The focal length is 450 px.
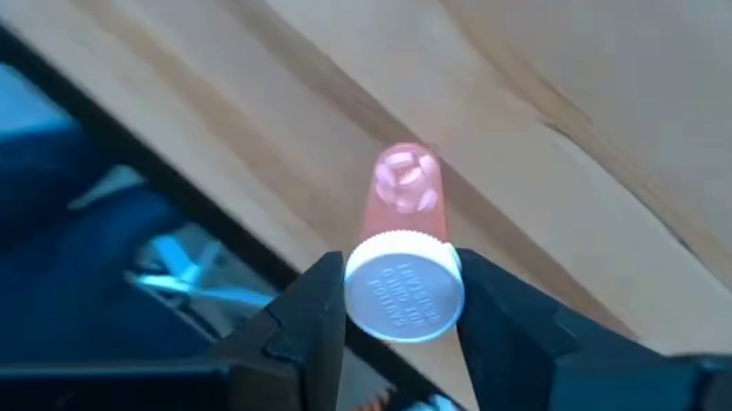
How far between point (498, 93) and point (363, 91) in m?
0.046

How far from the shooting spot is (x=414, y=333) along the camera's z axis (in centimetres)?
9.7

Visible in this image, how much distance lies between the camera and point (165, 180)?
21.7 cm

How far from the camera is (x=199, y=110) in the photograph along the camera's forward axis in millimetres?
186

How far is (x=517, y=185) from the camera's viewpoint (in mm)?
159

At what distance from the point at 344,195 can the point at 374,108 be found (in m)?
0.042

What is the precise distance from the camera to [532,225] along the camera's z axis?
16.6 centimetres

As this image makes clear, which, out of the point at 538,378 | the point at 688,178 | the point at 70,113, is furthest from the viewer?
the point at 70,113

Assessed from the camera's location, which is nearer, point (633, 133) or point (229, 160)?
point (633, 133)

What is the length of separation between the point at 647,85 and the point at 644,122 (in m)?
0.012

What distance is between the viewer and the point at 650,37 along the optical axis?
0.404 feet

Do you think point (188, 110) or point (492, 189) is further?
point (188, 110)

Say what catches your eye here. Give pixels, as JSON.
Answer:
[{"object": "pink medicine bottle", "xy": [406, 199]}]

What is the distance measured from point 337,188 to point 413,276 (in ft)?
0.326

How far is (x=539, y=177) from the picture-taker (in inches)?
6.12

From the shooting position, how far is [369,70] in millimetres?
154

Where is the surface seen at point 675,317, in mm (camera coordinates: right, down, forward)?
(116, 42, 168)

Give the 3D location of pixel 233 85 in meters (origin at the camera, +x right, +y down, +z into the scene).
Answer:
(-0.053, -0.048, 0.174)
